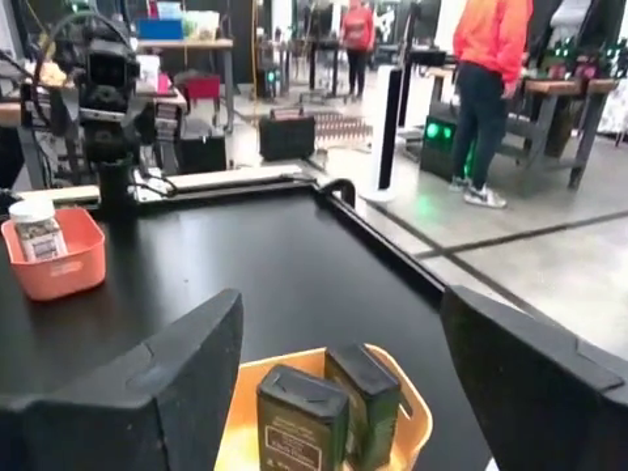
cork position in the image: Cork not visible.
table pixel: x=408, y=288
